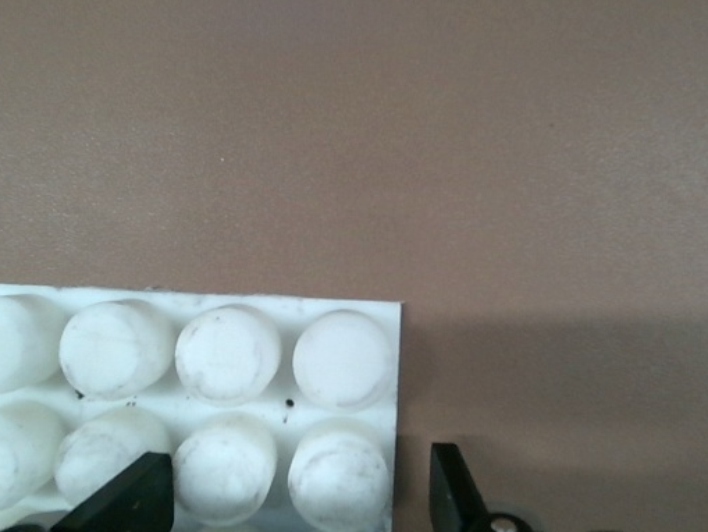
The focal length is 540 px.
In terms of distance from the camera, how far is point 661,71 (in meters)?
0.167

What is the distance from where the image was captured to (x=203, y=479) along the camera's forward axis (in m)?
0.143

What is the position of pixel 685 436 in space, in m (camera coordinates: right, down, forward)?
(0.100, 0.052, 0.164)

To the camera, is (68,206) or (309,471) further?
(68,206)

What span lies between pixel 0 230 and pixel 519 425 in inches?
6.85

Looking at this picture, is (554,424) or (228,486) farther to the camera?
(554,424)

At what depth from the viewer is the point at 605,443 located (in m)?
0.164

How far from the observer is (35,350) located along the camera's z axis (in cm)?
14.7

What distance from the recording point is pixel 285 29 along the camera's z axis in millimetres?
168

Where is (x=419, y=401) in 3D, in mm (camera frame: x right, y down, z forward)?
(20, 42, 166)

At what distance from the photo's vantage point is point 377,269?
166 mm

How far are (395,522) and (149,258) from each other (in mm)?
112

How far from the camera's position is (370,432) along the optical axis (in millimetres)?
151

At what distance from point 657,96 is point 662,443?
10.6 cm

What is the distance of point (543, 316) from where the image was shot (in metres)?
0.165

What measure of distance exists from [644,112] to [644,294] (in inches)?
2.20

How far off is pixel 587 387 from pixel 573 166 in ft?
0.222

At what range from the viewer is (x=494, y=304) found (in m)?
0.166

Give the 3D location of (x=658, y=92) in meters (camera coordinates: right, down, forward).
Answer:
(0.094, -0.053, 0.167)

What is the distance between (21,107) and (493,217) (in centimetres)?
15.3

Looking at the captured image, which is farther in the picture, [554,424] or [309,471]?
[554,424]
